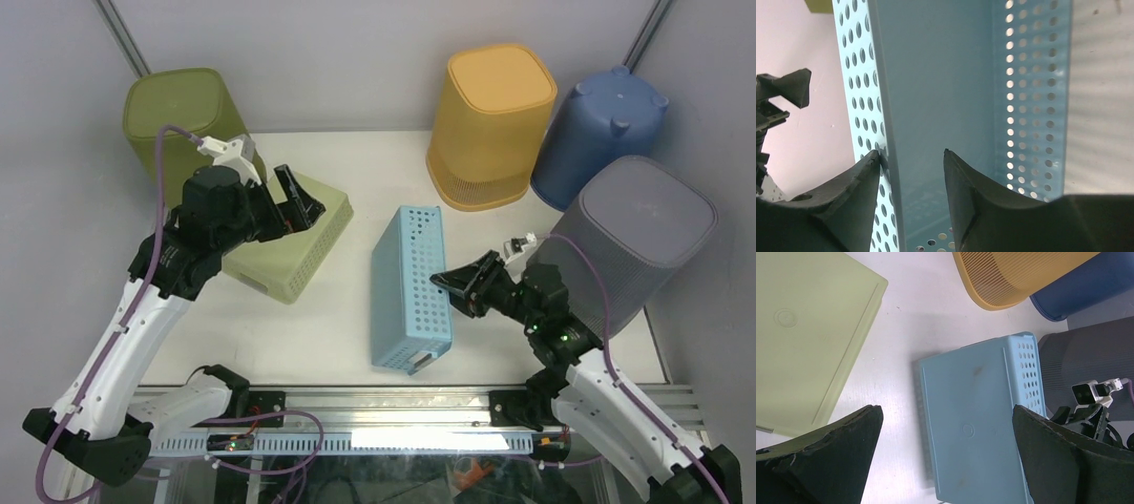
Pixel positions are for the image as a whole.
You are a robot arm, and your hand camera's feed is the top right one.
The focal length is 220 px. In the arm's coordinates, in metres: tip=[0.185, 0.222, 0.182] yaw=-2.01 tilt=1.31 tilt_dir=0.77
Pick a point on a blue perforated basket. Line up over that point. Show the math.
Blue perforated basket: at (938, 68)
Going straight down, the gripper lands at: (1109, 117)
Error right in the picture ≈ -0.079 m
Error up in the picture ≈ 0.031 m
Picture right, in the arm's axes = (cos(yaw), sin(yaw)) = (cos(-2.01), sin(-2.01)) = (-0.425, -0.905)
Picture up, in the arm's axes = (-sin(yaw), cos(yaw)) = (0.905, -0.425)
Move = error right × picture right + error up × picture up = -0.079 × (-0.425, -0.905) + 0.031 × (0.905, -0.425) = (0.062, 0.058) m
Target = tip + move = (0.185, 0.222) + (0.062, 0.058) = (0.247, 0.280) m
Length of the move = √(0.062² + 0.058²) = 0.085 m
Already lined up (within 0.02 m)? 0.085 ≥ 0.02, so no
